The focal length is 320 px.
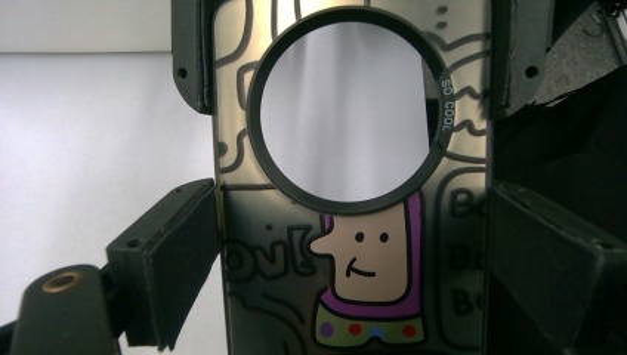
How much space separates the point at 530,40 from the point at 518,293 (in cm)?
5.8

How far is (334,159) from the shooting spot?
0.318 ft

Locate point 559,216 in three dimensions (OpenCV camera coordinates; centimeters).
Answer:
(5.2, 0.8, 6.7)

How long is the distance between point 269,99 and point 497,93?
0.189 ft

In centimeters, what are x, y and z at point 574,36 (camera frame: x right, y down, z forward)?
(84.3, -45.8, 103.0)

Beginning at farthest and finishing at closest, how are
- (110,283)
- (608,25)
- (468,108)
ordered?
(608,25) > (468,108) > (110,283)

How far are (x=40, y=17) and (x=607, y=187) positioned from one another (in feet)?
1.20

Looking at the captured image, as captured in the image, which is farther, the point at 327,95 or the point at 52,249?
the point at 52,249

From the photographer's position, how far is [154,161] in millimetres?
213

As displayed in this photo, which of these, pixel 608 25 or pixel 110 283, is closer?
pixel 110 283

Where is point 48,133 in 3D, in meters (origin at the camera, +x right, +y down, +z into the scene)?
(-0.187, -0.031, 0.224)

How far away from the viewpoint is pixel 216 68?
0.09m

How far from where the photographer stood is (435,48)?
81 mm

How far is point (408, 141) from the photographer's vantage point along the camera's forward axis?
8.5 centimetres

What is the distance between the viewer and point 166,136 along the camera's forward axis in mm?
220

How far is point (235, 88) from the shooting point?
3.39 inches

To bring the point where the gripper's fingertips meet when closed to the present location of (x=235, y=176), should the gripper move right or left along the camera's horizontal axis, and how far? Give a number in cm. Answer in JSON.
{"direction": "left", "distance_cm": 3.1}

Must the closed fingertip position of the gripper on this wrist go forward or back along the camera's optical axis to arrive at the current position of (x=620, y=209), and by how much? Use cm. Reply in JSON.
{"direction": "forward", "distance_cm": 6.5}

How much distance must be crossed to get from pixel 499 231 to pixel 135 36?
9.93 inches

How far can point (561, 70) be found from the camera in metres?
0.99

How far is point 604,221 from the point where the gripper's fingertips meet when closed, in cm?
16.9

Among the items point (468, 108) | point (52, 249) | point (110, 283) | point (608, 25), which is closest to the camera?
point (110, 283)

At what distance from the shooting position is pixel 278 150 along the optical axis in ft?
0.29

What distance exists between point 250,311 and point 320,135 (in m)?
0.06

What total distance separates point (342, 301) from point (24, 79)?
0.29 metres

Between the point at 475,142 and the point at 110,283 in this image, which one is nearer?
the point at 110,283

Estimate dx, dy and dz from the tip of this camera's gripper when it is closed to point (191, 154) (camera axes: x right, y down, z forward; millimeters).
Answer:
(-91, -23, 101)
